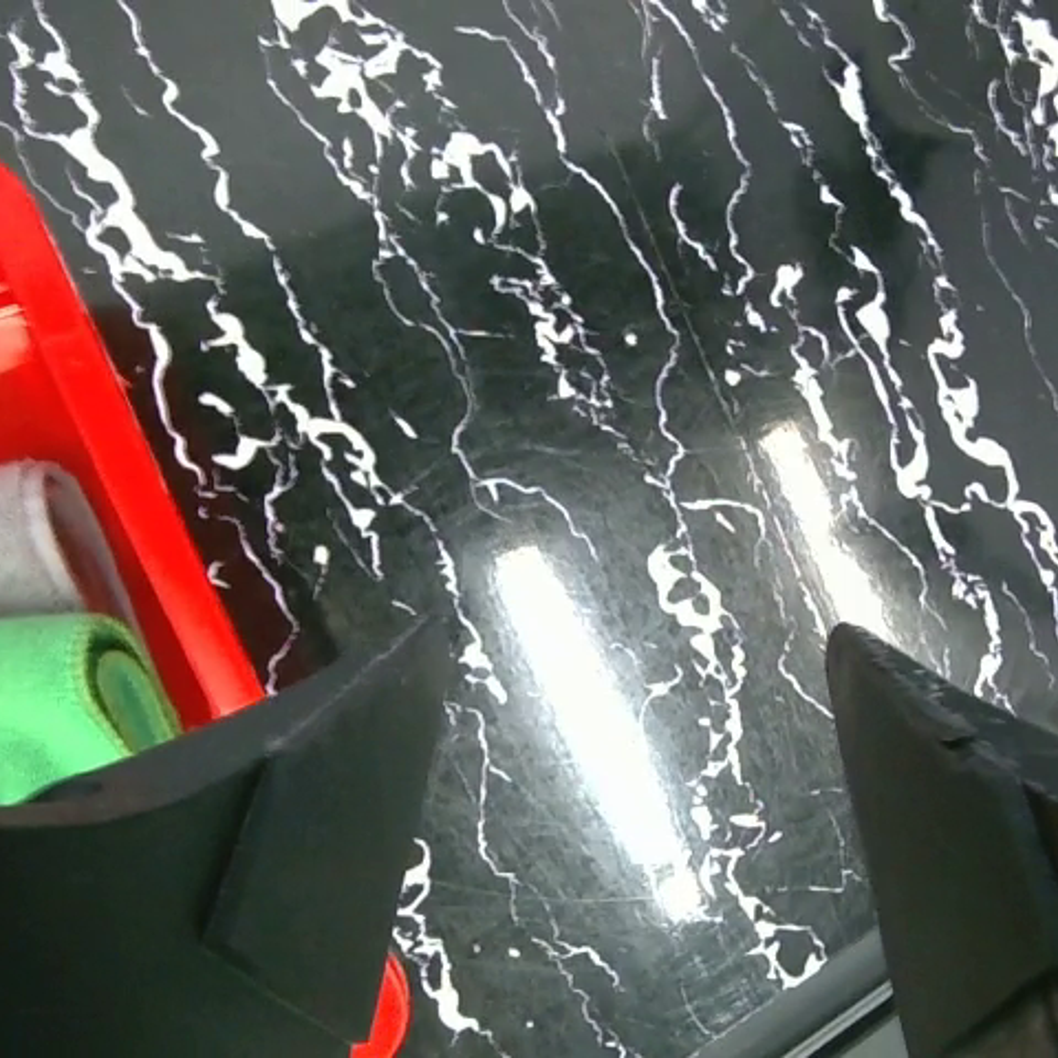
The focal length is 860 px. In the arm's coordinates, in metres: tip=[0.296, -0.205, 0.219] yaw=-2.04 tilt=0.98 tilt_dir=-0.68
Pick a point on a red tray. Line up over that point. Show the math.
Red tray: pixel (29, 384)
Going straight down, the gripper lands at: (483, 623)
Error right in the picture: about -0.161 m
Error up in the picture: about 0.082 m
Picture right, in the arm's axes = (cos(yaw), sin(yaw)) = (cos(-2.04), sin(-2.04)) = (-0.452, -0.892)
Picture up, in the arm's axes = (-sin(yaw), cos(yaw)) = (0.892, -0.452)
Move = error right * picture right + error up * picture up = -0.161 * (-0.452, -0.892) + 0.082 * (0.892, -0.452) = (0.146, 0.107) m
New position = tip + move = (0.296, -0.205) + (0.146, 0.107) = (0.442, -0.098) m
Distance to move = sqrt(0.146^2 + 0.107^2) = 0.181 m
Lined up to begin with (within 0.02 m)? 0.181 >= 0.02, so no
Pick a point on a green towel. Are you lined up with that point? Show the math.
Green towel: pixel (54, 695)
Going straight down, the gripper lands at: (483, 623)
Error right in the picture: about -0.130 m
Error up in the picture: about -0.021 m
Picture right, in the arm's axes = (cos(yaw), sin(yaw)) = (cos(-2.04), sin(-2.04)) = (-0.452, -0.892)
Picture up, in the arm's axes = (-sin(yaw), cos(yaw)) = (0.892, -0.452)
Move = error right * picture right + error up * picture up = -0.130 * (-0.452, -0.892) + (-0.021) * (0.892, -0.452) = (0.040, 0.125) m
New position = tip + move = (0.296, -0.205) + (0.040, 0.125) = (0.336, -0.080) m
Distance to move = sqrt(0.040^2 + 0.125^2) = 0.131 m
Lined up (within 0.02 m)? 0.131 >= 0.02, so no
